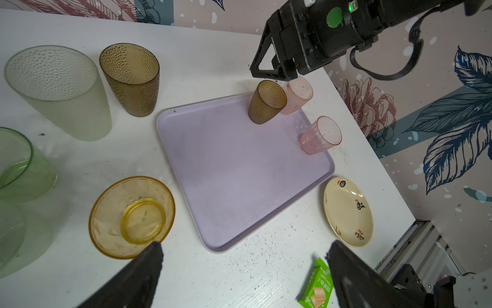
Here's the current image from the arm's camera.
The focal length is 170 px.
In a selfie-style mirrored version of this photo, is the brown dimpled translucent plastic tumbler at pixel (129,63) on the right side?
yes
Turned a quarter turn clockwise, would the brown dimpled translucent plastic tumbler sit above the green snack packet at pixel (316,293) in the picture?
yes
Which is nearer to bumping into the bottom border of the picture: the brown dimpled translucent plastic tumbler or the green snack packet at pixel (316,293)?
the green snack packet
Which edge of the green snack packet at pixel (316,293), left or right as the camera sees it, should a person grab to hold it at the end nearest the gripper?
left
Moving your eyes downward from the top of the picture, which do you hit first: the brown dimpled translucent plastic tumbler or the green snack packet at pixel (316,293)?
the brown dimpled translucent plastic tumbler
